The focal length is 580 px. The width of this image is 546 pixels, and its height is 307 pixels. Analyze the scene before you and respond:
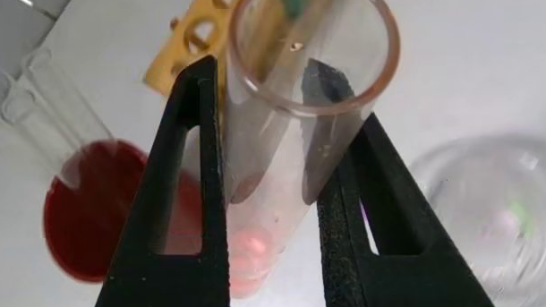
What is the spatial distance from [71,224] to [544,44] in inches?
11.85

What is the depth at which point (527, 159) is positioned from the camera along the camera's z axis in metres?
0.339

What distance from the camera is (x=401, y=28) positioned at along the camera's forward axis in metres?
0.379

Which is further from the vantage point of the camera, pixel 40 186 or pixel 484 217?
pixel 40 186

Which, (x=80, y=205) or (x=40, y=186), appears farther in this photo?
(x=40, y=186)

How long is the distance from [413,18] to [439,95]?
0.055 meters

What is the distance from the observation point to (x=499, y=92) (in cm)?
35.1

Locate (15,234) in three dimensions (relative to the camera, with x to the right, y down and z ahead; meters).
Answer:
(-0.209, 0.066, 0.457)

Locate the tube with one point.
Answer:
[289,138]

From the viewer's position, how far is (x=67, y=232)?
0.346 m

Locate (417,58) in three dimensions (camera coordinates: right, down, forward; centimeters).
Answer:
(9.0, -6.1, 37.2)

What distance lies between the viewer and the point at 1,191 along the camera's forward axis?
472 mm

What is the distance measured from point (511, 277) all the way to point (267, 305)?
0.141 metres

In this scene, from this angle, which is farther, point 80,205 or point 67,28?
point 67,28

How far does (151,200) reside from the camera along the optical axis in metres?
0.092

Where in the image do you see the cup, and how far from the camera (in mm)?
(517, 223), 334 mm

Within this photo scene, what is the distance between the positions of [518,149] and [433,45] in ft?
0.265

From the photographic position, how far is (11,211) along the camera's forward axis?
1.522ft

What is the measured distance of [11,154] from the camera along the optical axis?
47.6cm
